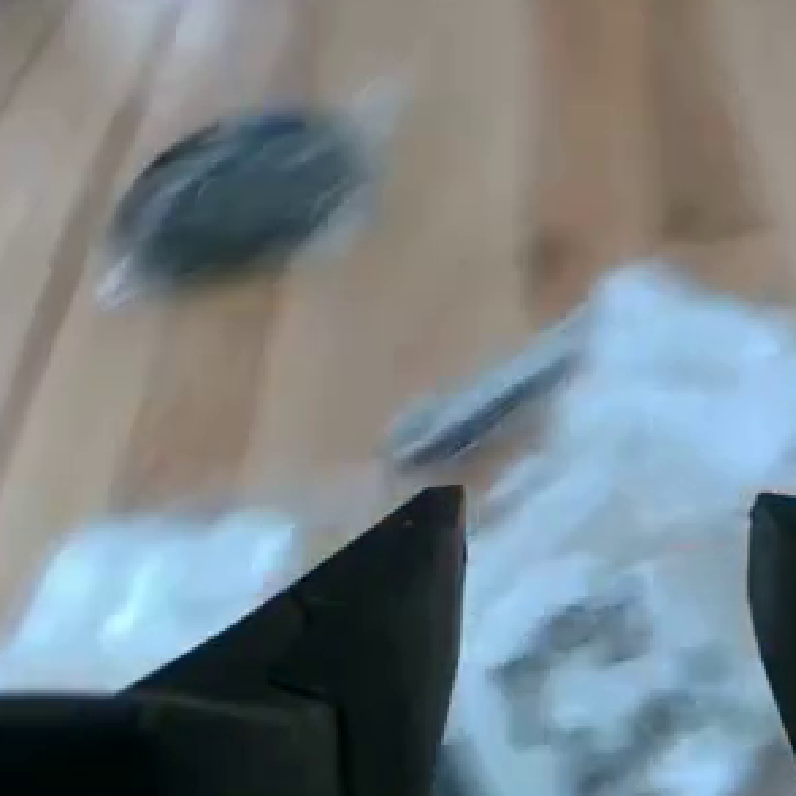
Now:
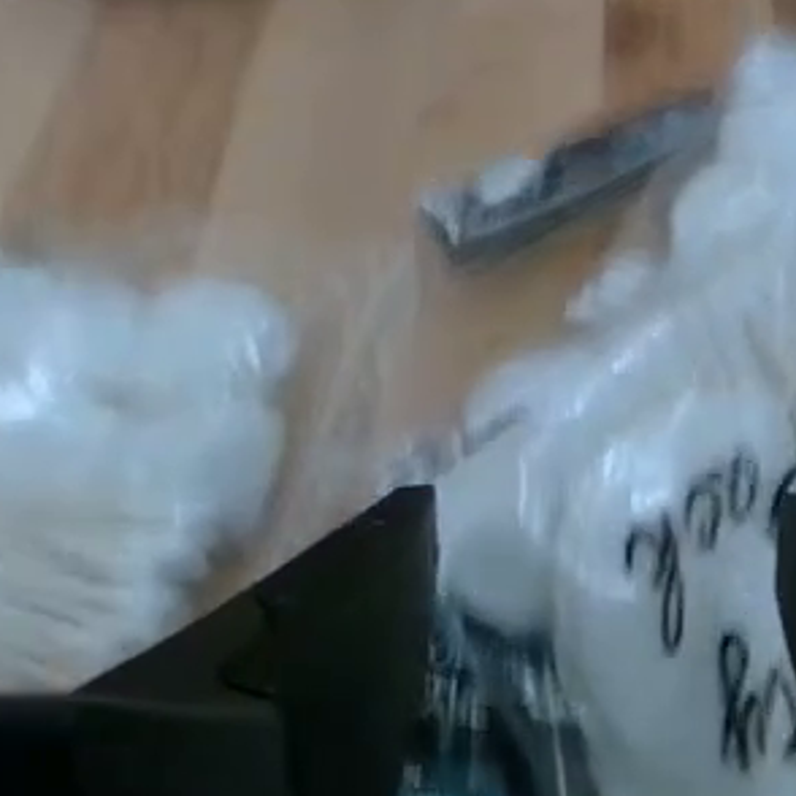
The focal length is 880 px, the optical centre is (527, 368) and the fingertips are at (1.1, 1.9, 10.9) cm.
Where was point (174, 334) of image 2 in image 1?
[225, 552]
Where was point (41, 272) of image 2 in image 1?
[138, 522]
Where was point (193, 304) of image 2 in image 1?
[238, 527]
